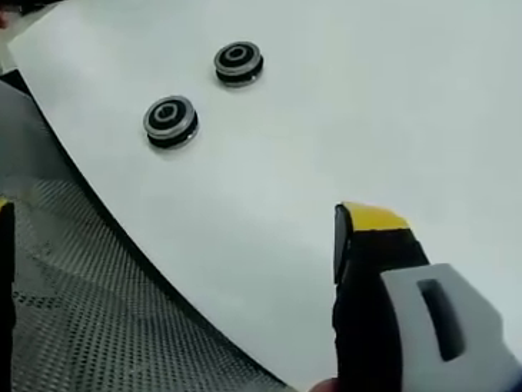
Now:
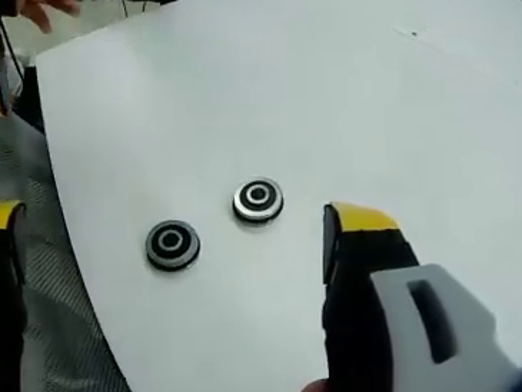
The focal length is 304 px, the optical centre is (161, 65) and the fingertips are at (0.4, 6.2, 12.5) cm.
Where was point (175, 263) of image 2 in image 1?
[175, 132]
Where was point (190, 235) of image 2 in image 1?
[184, 103]
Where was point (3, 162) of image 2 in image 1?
out of view
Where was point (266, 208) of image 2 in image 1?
[246, 61]
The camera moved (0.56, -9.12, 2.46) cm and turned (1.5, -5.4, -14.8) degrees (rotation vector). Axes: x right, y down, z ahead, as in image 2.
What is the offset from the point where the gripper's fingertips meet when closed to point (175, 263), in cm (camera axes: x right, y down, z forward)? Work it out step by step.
In image 1: (175, 132)
Lens distortion: too large to triangulate
Depth ≈ 19.2 cm
Right of the camera ≈ 1.1 cm
Down from the camera ≈ 14.9 cm
Offset = (right, down, depth) − fingertips = (1.1, 14.9, 19.2) − (0.4, 6.2, 12.5) = (0.7, 8.7, 6.7) cm
Between the fingers? no
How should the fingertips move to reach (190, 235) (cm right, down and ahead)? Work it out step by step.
In image 1: (184, 103)
Lens distortion: too large to triangulate
Depth ≈ 21.0 cm
Right of the camera ≈ 2.3 cm
Down from the camera ≈ 13.3 cm
Offset = (right, down, depth) − fingertips = (2.3, 13.3, 21.0) − (0.4, 6.2, 12.5) = (1.9, 7.1, 8.5) cm
Between the fingers? no
